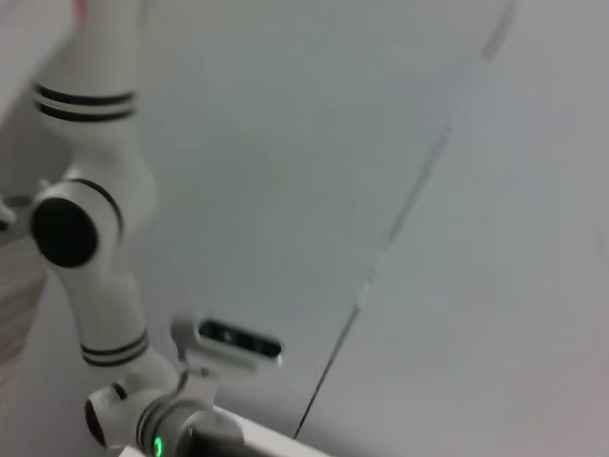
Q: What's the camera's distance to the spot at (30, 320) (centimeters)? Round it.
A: Depth: 233 centimeters.
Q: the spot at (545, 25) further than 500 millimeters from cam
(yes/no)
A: yes
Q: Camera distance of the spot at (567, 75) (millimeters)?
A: The spot at (567, 75) sits about 760 millimeters away.
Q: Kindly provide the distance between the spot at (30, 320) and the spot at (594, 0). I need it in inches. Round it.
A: They're about 84 inches apart.
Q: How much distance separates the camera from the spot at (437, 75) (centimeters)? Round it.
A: It's roughly 78 centimeters from the lens.
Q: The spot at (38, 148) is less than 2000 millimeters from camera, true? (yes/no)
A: no
